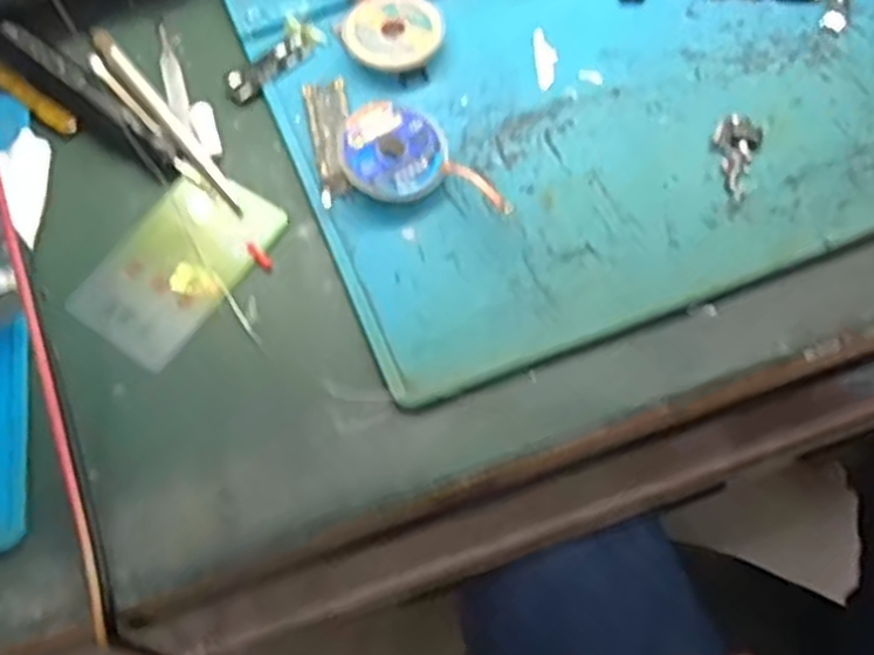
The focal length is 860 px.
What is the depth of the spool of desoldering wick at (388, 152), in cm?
36.3
